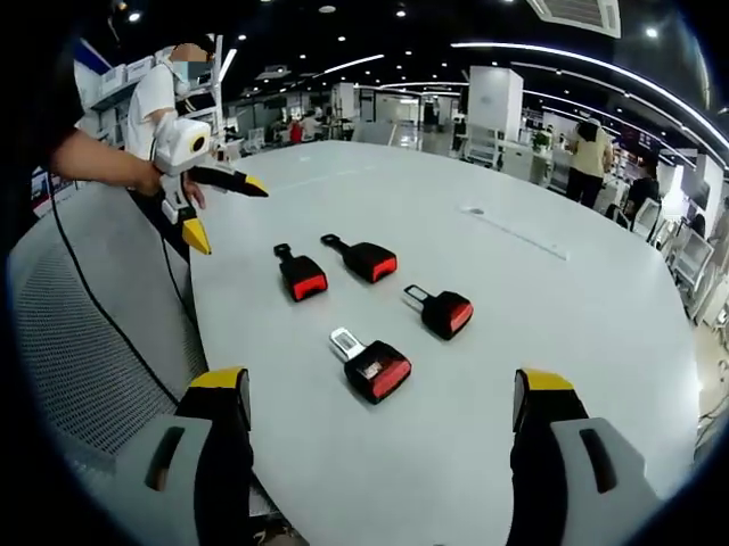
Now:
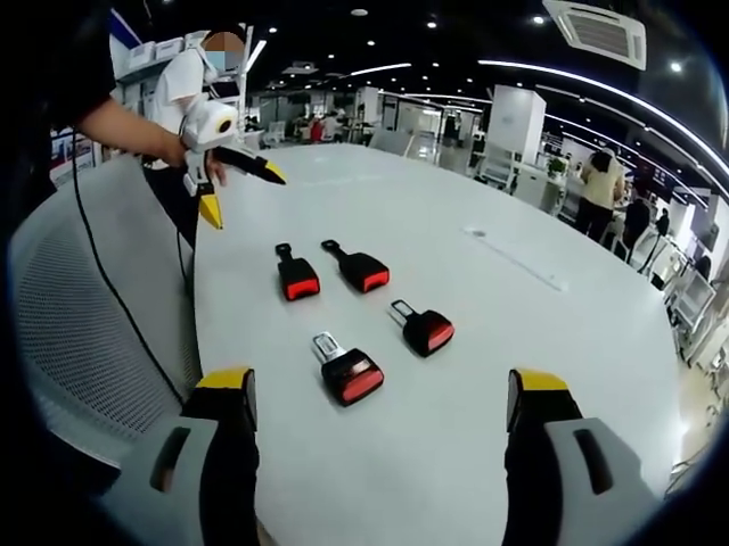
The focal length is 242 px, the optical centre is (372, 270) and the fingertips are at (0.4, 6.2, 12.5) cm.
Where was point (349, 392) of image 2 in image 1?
[378, 388]
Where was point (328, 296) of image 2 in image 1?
[337, 290]
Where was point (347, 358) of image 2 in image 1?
[371, 353]
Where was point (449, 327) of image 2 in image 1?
[468, 305]
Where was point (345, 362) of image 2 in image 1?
[369, 357]
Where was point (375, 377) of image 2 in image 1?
[402, 367]
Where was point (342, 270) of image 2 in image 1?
[346, 262]
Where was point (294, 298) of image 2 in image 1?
[301, 298]
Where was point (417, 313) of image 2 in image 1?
[432, 296]
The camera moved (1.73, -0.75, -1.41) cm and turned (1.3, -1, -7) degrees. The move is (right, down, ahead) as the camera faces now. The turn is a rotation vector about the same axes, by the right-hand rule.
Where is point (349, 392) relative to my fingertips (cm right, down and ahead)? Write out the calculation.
In image 1: (378, 388)
Lens distortion: too large to triangulate
Depth by eye: about 20.8 cm
Right of the camera: about -2.2 cm
Down from the camera: about 11.7 cm
From the fingertips = (right, down, depth) - fingertips = (-2.2, 11.7, 20.8) - (0.4, 6.2, 12.5) = (-2.6, 5.5, 8.3) cm
Would closing now pinch that exact spot? no
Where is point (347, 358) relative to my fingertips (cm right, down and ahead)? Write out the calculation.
In image 1: (371, 353)
Lens distortion: small
With the camera's turn undone = (371, 353) rotated by (-1.3, 1, 7) degrees = (365, 359)
Disparity in x = 365 - 347 = 18 px
Pixels from centre = 365 - 372 = -7 px
Depth = (focal length * move right - pixels from centre * move ahead) / disparity = (242 * 1.73 - (-7) * (-1.41)) / 18 = (418.66 - 9.87) / 18 = 408.79 / 18 = 22.7 cm
Right of the camera: about -2.5 cm
Down from the camera: about 8.8 cm
From the fingertips = (right, down, depth) - fingertips = (-2.5, 8.8, 22.7) - (0.4, 6.2, 12.5) = (-2.9, 2.6, 10.2) cm
Would closing now pinch that exact spot? no
